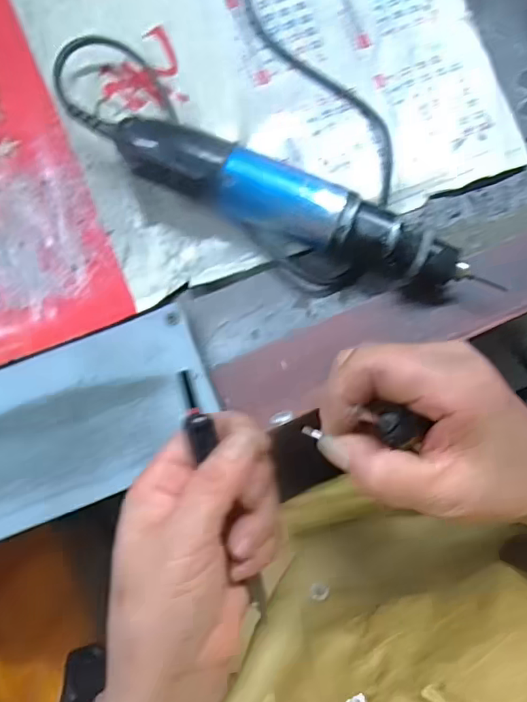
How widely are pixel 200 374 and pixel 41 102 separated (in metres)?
0.198

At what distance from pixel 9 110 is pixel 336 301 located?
0.235 metres

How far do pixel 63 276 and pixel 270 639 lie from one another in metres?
0.247

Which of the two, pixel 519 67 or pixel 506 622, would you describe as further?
pixel 519 67

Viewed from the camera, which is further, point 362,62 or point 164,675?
point 362,62

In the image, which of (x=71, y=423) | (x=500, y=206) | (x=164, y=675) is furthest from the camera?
(x=500, y=206)

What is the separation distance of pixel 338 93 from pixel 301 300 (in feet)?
0.459

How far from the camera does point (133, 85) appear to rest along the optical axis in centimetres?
35.9

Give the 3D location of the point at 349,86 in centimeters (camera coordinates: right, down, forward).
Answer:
(5.7, -17.3, 35.6)

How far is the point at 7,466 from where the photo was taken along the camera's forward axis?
0.313 meters

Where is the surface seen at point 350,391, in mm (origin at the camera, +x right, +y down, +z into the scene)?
(35, 17, 209)

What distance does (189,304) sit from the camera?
1.090ft

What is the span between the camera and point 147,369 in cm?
31.7

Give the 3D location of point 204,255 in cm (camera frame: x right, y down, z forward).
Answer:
(-3.7, -5.9, 33.9)

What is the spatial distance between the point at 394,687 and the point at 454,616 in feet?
0.147

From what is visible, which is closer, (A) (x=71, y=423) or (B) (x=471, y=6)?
(A) (x=71, y=423)

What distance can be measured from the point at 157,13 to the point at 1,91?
11.1 cm

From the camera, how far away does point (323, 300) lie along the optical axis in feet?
1.110

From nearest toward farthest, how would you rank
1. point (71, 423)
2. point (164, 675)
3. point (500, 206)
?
point (164, 675) → point (71, 423) → point (500, 206)

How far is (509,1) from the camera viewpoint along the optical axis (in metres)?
0.369

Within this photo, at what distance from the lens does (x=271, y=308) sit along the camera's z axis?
338 millimetres

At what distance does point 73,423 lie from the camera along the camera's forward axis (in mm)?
317

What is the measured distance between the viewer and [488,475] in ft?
0.660
